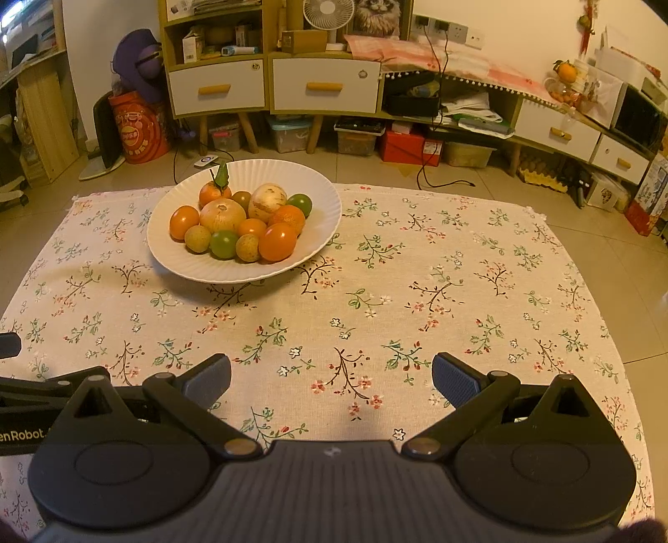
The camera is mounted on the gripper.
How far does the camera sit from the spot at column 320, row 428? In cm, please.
I'd say 20.6 centimetres.
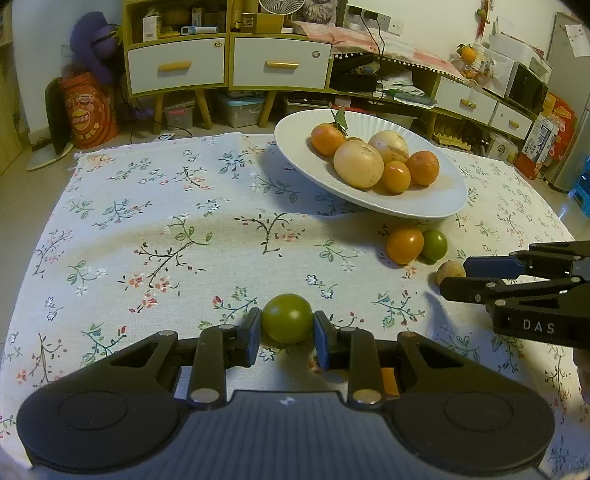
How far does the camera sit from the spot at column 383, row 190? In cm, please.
I'd say 26.8 centimetres.
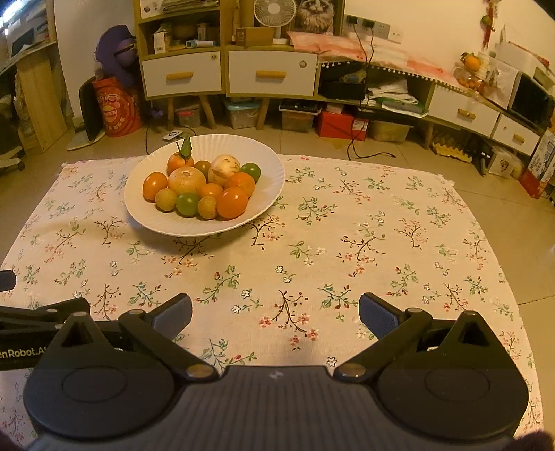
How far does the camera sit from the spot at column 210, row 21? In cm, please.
I'd say 83.7 centimetres.
